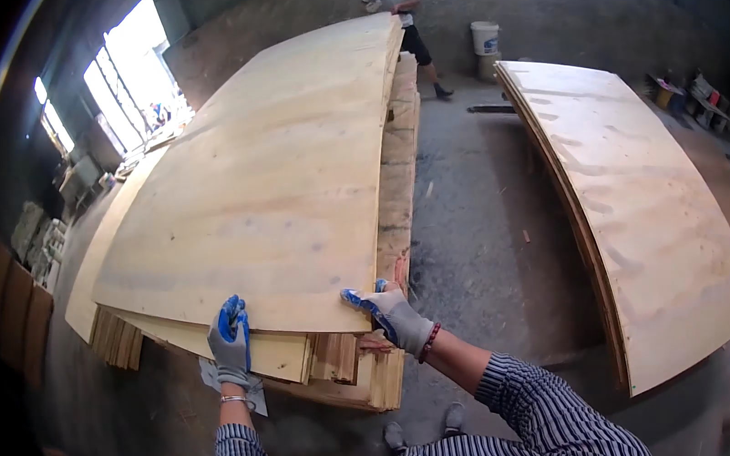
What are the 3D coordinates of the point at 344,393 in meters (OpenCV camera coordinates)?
(-0.072, 0.470, 0.697)

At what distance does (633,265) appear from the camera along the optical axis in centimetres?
76.7

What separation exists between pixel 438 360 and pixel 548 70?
2.40 meters

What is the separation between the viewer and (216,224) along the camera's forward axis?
67.3 centimetres

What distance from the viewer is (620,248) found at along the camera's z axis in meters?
0.80

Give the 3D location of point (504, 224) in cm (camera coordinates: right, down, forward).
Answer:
(85.3, -2.3, 157.6)

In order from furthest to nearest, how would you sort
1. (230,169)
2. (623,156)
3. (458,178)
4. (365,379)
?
(458,178)
(623,156)
(230,169)
(365,379)

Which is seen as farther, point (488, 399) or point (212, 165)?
point (212, 165)

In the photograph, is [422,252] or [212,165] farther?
[422,252]

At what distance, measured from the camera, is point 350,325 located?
1.390 ft

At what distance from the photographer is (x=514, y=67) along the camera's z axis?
5.737 ft

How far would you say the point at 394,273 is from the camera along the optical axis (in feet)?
2.80

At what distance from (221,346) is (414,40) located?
275.0 cm

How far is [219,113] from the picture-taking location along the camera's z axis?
117.8 cm

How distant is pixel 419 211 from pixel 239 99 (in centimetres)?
127.5

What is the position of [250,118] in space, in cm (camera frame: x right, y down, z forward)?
(-47.1, -43.0, 99.2)

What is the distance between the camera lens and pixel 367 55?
1085 millimetres

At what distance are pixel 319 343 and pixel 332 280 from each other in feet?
0.51

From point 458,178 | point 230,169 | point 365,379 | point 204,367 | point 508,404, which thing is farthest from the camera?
point 458,178

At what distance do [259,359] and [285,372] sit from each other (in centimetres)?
6.0

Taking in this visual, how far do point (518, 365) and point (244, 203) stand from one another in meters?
0.69

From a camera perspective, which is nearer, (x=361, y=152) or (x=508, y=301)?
(x=361, y=152)

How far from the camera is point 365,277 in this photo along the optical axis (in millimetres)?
465
